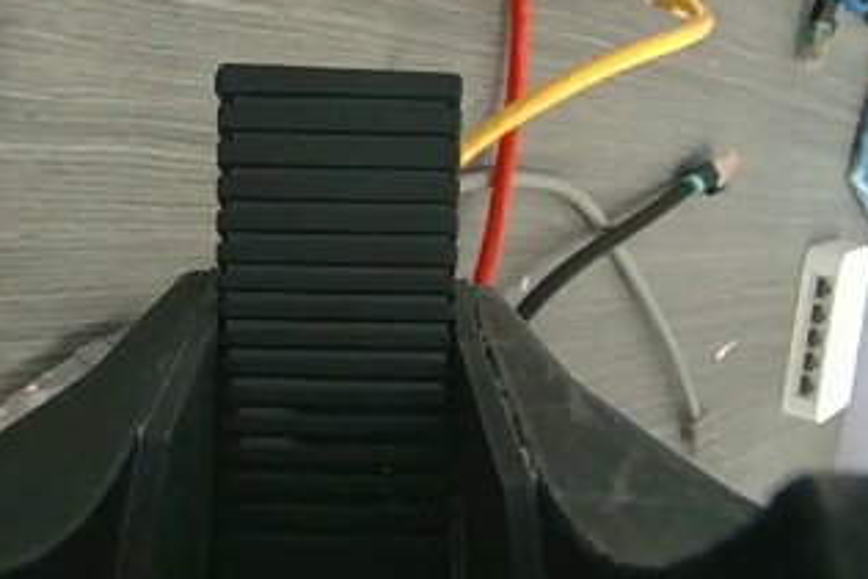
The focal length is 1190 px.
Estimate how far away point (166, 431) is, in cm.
9.1
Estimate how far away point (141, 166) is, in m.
0.277
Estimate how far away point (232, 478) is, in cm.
12.3
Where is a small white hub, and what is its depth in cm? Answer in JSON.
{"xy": [825, 329], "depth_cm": 70.3}
